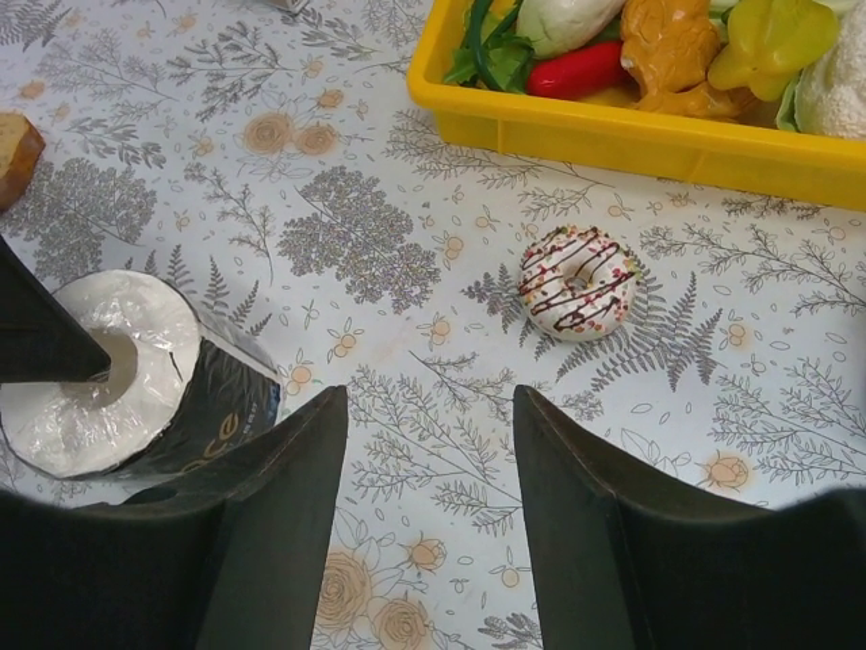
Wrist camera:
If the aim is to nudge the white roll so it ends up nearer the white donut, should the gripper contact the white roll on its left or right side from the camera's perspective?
left

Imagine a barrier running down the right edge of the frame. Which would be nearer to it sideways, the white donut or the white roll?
the white donut

